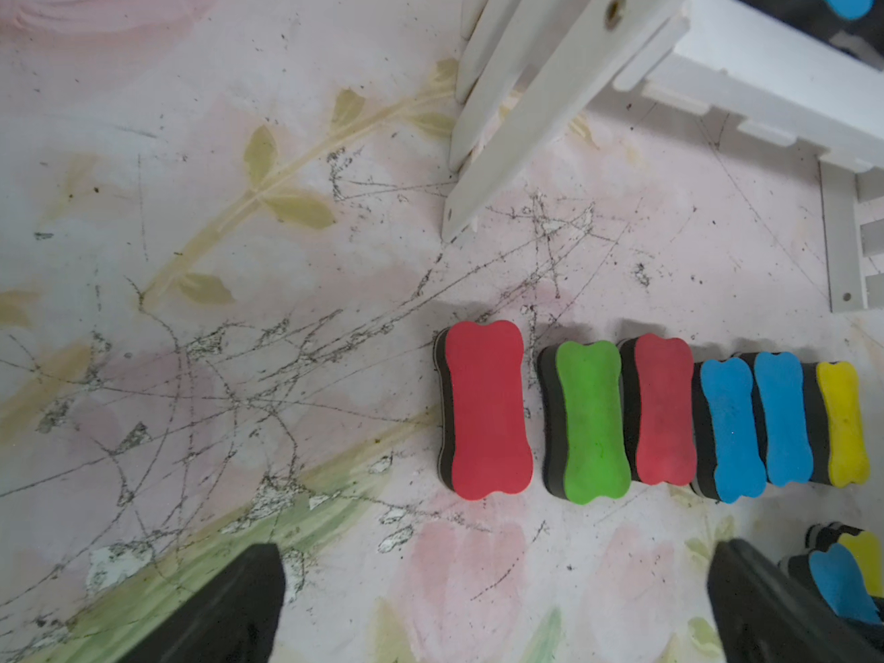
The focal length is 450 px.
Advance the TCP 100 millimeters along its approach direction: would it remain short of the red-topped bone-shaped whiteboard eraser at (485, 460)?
No.
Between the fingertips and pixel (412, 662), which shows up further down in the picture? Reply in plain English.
In the picture, pixel (412, 662) appears further down.
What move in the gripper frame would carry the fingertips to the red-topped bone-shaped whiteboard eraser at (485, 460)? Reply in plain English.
Go 5 millimeters left, 53 millimeters down and 84 millimeters forward.
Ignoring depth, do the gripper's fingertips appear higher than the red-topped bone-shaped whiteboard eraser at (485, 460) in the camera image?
No.
